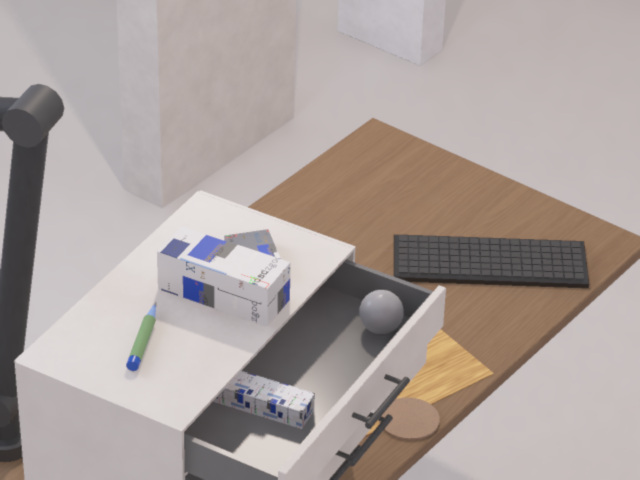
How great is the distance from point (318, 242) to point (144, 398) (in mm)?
441

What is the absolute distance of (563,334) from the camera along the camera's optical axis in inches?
200.73

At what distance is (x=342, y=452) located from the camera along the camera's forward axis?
3.013 meters

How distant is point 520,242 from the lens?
3.908m

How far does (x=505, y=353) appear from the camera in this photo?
3.670 meters

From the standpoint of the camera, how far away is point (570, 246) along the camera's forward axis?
390.1cm

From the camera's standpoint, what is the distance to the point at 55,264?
207.61 inches

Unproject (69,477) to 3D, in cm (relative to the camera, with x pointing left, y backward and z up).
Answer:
(36.5, -304.2, -34.6)

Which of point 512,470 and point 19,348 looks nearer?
point 19,348

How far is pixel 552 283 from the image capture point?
3817mm

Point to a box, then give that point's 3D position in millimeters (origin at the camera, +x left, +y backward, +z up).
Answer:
(224, 276), at (138, -3024, -53)

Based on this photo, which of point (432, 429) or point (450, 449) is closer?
point (432, 429)

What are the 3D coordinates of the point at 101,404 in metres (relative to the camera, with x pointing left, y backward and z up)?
(0.305, -2.914, -0.230)

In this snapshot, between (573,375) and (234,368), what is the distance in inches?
84.40

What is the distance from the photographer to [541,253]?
388.2 centimetres

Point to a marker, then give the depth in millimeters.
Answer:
(141, 340), 2981 millimeters

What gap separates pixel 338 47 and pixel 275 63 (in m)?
0.531

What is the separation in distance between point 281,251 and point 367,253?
28.42 inches

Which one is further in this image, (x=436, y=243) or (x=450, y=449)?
(x=450, y=449)
